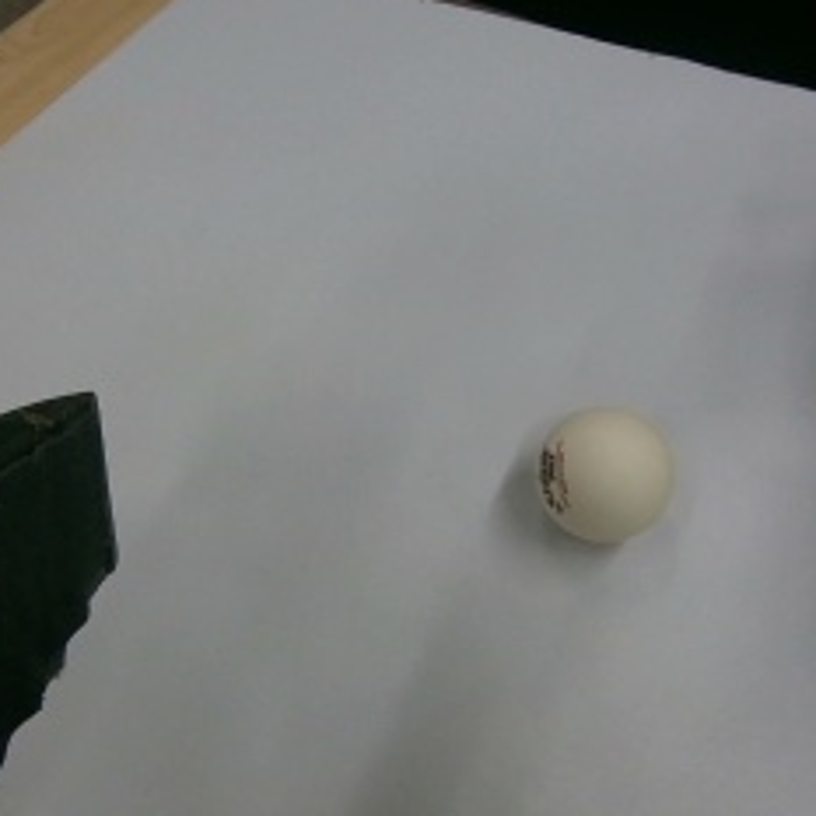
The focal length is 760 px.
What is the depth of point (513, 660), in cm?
21.6
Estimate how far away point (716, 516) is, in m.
0.24
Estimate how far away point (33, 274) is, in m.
0.30
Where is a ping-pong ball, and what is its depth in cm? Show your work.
Location: (607, 457)
Edges: (605, 411), (605, 544)
Span in the image = 544 - 411 = 133 px
Physical span ≈ 3.8 cm
Depth = focal length × physical span / span in the image = 760 × 3.8 / 133 = 21.7 cm
